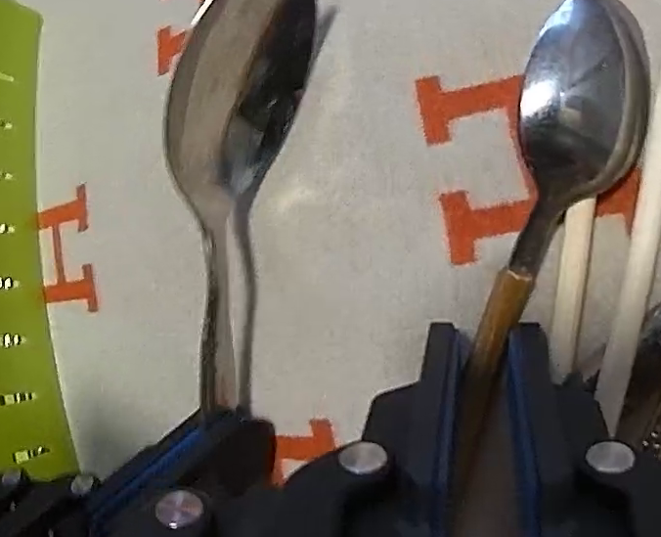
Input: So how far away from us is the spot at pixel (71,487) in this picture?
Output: about 14.0 centimetres
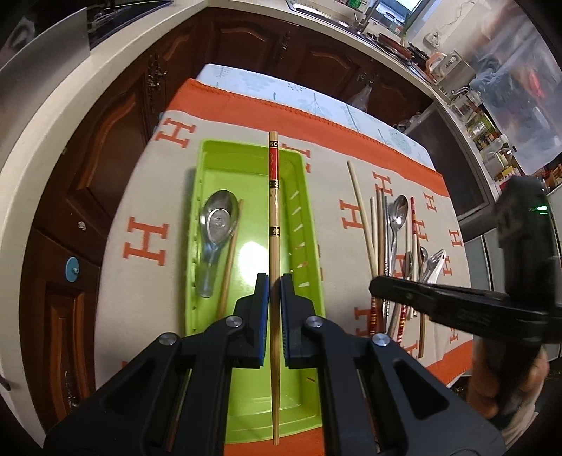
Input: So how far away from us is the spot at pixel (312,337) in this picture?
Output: about 7.2 centimetres
